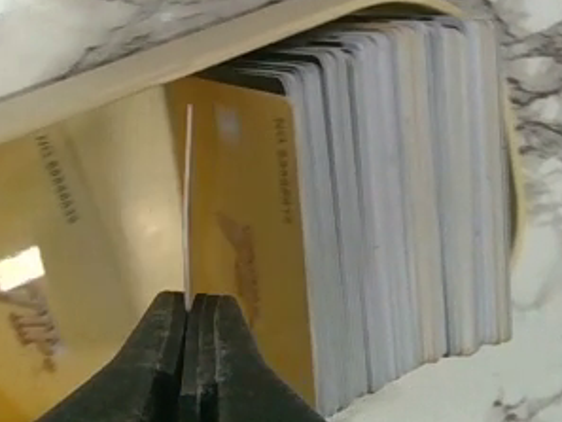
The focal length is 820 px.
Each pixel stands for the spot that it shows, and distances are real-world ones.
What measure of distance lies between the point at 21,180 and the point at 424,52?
106 mm

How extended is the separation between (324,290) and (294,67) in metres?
0.052

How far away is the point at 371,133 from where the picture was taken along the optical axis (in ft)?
0.625

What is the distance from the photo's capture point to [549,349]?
1.035 ft

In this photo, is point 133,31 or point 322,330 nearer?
point 322,330

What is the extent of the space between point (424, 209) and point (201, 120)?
6.0 cm

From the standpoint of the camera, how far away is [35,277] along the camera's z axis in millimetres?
216

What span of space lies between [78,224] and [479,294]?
0.107m

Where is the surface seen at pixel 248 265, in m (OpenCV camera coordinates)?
(-0.009, 0.014, 0.208)

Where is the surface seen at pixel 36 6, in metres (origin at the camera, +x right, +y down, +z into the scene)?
(-0.062, -0.052, 0.203)

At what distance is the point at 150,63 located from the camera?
7.65 inches

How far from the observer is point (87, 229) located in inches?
8.62

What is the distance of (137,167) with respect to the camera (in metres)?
0.221

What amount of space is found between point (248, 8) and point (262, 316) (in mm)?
86

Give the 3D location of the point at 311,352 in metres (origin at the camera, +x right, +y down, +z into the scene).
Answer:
(0.007, 0.034, 0.195)

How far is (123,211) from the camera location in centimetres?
22.2

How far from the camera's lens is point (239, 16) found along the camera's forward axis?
0.218 m

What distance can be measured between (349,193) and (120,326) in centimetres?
8.1

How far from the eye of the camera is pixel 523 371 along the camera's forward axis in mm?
312
